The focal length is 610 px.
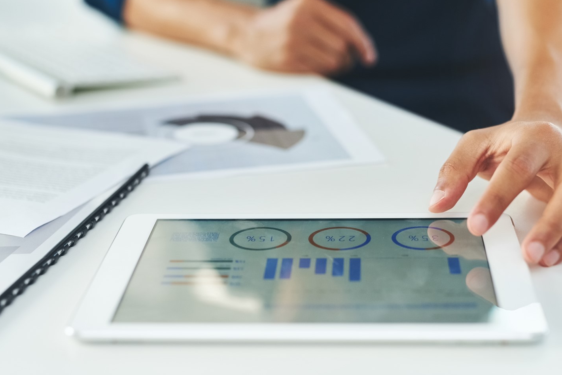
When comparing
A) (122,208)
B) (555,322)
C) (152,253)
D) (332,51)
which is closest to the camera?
(555,322)

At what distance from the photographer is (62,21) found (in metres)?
1.34

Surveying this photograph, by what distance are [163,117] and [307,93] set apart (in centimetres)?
19

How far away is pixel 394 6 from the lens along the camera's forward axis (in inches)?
43.2

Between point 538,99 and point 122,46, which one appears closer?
point 538,99

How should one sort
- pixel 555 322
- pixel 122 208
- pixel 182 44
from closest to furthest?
pixel 555 322 < pixel 122 208 < pixel 182 44

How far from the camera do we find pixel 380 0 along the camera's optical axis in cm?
110

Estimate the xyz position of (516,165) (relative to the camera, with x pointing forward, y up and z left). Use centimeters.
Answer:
(41, 1, -16)

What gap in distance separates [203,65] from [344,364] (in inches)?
29.0

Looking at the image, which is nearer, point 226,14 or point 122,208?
point 122,208

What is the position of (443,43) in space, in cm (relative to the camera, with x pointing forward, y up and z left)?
(109, 26, -29)

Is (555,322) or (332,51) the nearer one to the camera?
(555,322)

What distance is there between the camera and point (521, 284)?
0.34m

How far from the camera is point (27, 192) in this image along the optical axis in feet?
1.65

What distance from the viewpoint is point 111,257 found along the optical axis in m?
0.39

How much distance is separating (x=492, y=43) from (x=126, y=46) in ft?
2.07

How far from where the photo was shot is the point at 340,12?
0.93 m

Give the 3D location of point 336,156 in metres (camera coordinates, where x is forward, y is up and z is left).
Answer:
(0.58, 0.03, -0.05)

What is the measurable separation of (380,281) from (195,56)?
747mm

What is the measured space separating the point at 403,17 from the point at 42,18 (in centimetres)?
79

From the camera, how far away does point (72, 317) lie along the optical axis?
0.33m

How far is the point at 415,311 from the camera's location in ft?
1.06

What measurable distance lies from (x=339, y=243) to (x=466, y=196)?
5.3 inches
